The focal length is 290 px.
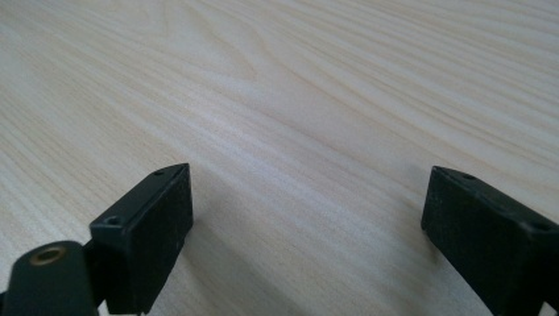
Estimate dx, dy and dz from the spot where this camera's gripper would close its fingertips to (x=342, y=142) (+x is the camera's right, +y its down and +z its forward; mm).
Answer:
(18, -13, 9)

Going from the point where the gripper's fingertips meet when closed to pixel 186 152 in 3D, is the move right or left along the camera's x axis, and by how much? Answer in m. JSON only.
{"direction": "left", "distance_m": 0.047}

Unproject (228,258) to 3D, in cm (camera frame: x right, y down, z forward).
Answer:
(-1.7, 3.5, 10.0)

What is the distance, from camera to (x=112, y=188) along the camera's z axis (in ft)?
0.361

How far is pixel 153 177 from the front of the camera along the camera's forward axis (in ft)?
0.253

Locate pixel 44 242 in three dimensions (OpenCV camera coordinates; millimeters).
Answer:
(-83, 30, 100)

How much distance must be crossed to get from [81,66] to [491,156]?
0.191 m

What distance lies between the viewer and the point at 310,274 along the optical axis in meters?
0.098

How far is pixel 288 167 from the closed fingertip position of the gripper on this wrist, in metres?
0.007

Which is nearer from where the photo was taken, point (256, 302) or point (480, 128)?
point (256, 302)

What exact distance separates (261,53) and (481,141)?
0.109m

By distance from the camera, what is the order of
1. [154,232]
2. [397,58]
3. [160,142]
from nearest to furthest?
1. [154,232]
2. [160,142]
3. [397,58]

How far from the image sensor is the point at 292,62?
0.470 feet

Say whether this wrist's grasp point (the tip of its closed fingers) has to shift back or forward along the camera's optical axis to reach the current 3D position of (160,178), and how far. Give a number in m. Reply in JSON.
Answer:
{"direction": "back", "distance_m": 0.036}

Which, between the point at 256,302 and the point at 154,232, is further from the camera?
the point at 256,302

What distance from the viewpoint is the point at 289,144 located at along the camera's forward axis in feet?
0.397

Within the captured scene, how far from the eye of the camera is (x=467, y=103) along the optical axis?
131mm

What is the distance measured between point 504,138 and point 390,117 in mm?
48

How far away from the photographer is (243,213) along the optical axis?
0.107 meters

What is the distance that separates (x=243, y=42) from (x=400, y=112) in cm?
8.5

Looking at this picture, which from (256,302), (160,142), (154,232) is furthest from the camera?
(160,142)

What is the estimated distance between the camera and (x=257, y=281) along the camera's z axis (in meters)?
0.096

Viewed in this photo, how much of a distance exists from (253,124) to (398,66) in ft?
0.259

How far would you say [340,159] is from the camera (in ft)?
0.386

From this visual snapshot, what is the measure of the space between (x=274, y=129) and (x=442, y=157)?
71 millimetres

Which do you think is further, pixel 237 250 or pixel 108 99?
pixel 108 99

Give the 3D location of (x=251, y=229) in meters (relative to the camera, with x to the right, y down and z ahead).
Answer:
(-0.010, 0.026, 0.104)
